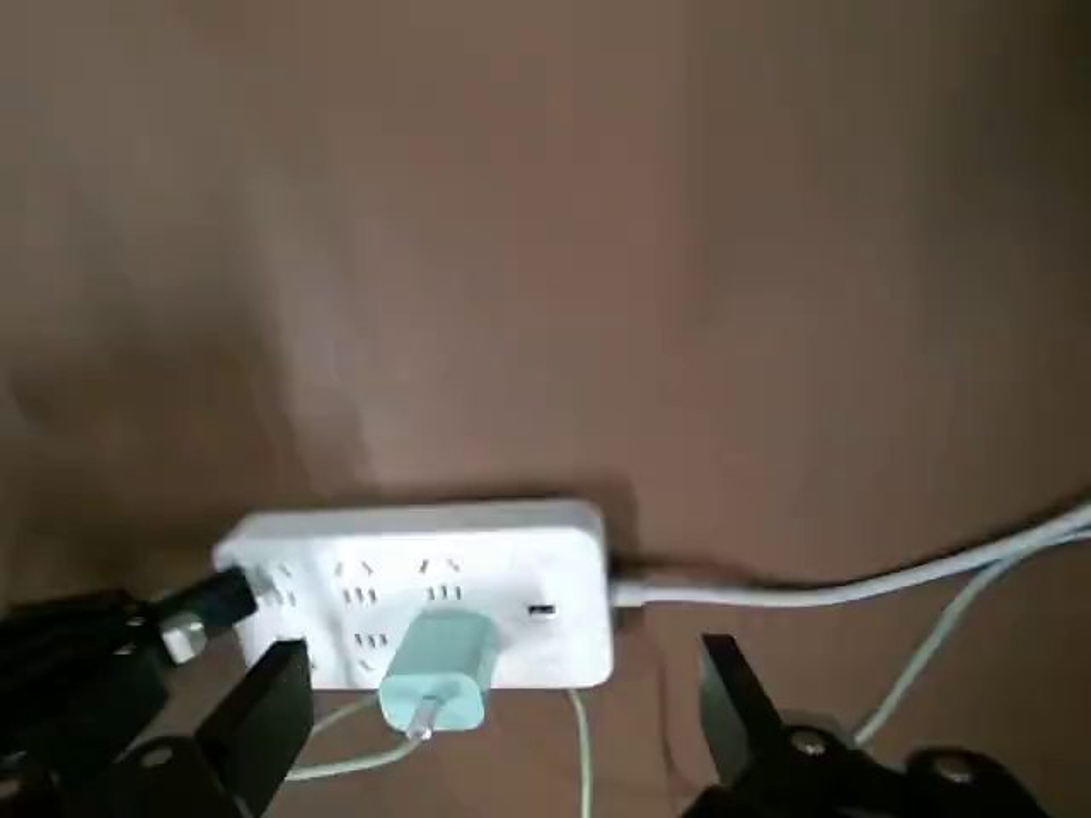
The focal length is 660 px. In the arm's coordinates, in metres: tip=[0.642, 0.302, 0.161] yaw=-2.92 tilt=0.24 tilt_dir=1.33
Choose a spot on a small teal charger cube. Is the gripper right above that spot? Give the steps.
Small teal charger cube: at (445, 660)
Where the gripper would land: (564, 425)
Error right in the picture ≈ -0.046 m
Error up in the picture ≈ -0.084 m
Picture right, in the arm's axes = (cos(yaw), sin(yaw)) = (cos(-2.92), sin(-2.92)) = (-0.976, -0.220)
Picture up, in the arm's axes = (-sin(yaw), cos(yaw)) = (0.220, -0.976)
Move = error right · picture right + error up · picture up = -0.046 · (-0.976, -0.220) + (-0.084) · (0.220, -0.976) = (0.026, 0.092) m
New position = tip + move = (0.642, 0.302) + (0.026, 0.092) = (0.668, 0.394) m
Length of the move = √(0.026² + 0.092²) = 0.096 m
Lined up (within 0.02 m)? 0.096 ≥ 0.02, so no
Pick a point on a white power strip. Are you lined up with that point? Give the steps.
White power strip: at (346, 578)
Where the gripper would land: (564, 425)
Error right in the picture ≈ -0.099 m
Error up in the picture ≈ -0.068 m
Picture right, in the arm's axes = (cos(yaw), sin(yaw)) = (cos(-2.92), sin(-2.92)) = (-0.976, -0.220)
Picture up, in the arm's axes = (-sin(yaw), cos(yaw)) = (0.220, -0.976)
Move = error right · picture right + error up · picture up = -0.099 · (-0.976, -0.220) + (-0.068) · (0.220, -0.976) = (0.082, 0.088) m
New position = tip + move = (0.642, 0.302) + (0.082, 0.088) = (0.724, 0.390) m
Length of the move = √(0.082² + 0.088²) = 0.120 m
Lined up (within 0.02 m)? 0.120 ≥ 0.02, so no
